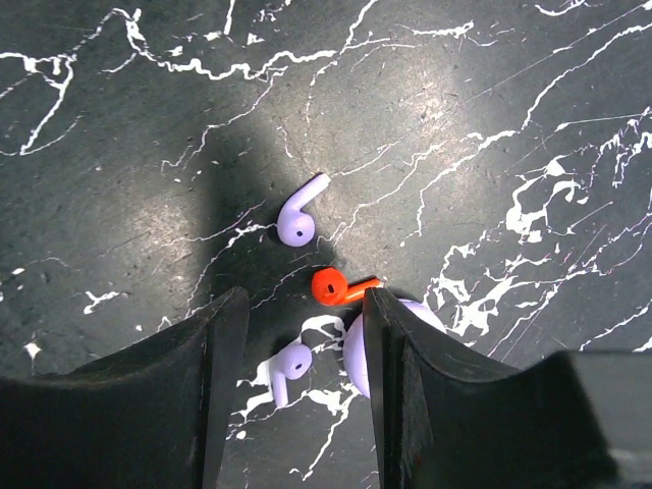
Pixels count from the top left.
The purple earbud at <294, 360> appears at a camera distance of 177 mm.
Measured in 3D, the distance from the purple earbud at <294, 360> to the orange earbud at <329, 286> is 36 mm.
